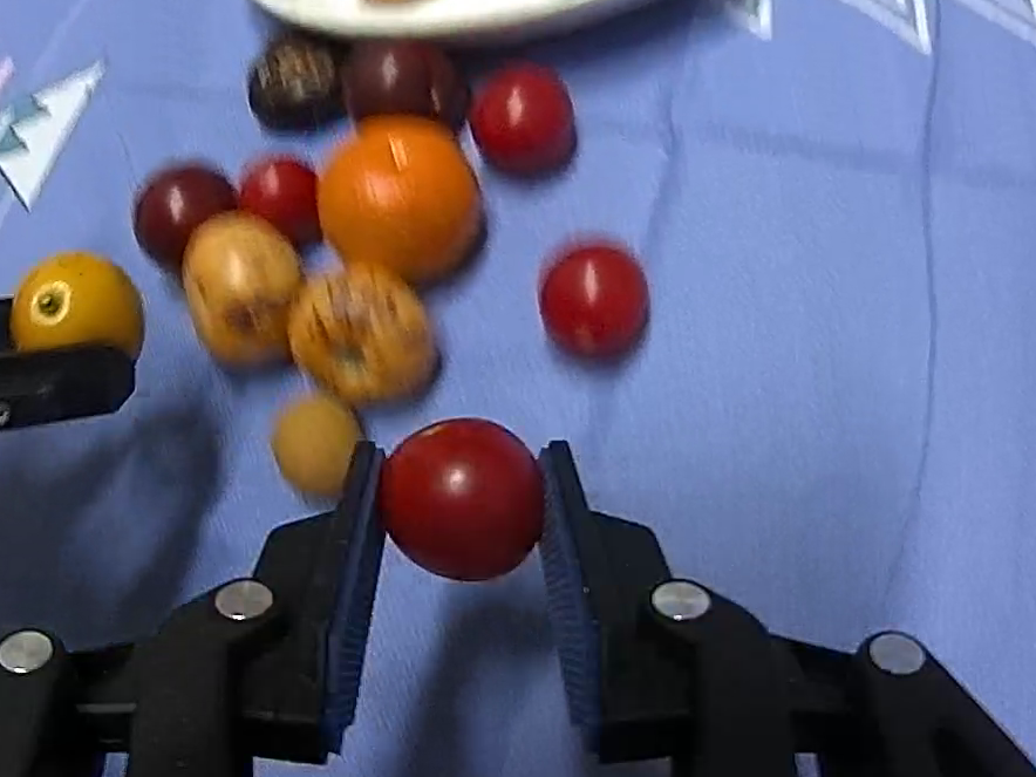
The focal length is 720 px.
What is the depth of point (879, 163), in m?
0.193
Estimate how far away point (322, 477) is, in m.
0.187
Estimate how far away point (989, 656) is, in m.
0.128
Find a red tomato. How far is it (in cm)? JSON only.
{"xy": [458, 497], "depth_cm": 10.5}
